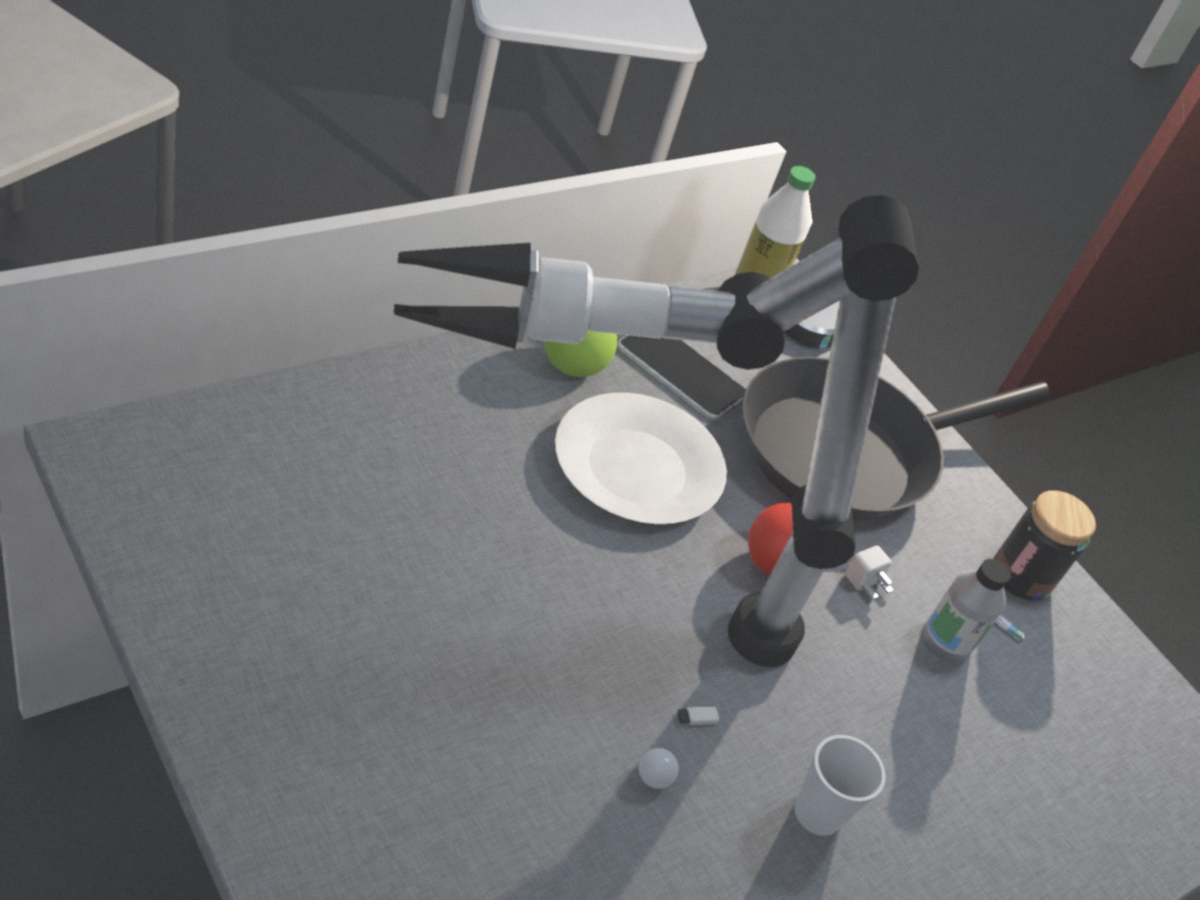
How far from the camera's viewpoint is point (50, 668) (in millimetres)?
1815

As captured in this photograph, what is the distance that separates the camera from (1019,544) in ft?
4.874

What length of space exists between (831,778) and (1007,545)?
1.268ft

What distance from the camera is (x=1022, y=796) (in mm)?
1339

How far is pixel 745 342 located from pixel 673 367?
0.523 meters

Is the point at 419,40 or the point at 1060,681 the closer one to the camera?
the point at 1060,681

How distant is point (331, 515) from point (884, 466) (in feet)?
2.111

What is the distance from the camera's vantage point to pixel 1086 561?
257.4 centimetres

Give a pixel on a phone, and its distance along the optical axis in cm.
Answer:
[685, 373], 163.4 cm

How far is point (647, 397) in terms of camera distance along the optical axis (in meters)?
1.570

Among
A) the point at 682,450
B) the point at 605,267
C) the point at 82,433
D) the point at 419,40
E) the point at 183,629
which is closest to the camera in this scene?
the point at 183,629

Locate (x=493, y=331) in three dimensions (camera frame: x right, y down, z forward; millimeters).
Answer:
(-86, -96, 1122)

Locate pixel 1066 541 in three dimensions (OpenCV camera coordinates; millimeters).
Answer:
(487, 95, 1448)

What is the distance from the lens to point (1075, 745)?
139.8 centimetres

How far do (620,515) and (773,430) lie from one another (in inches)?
10.43

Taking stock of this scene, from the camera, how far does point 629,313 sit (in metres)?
1.101

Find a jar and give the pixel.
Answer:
(1045, 544)

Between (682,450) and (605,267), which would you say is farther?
(605,267)

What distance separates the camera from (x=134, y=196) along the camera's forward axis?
264.1cm
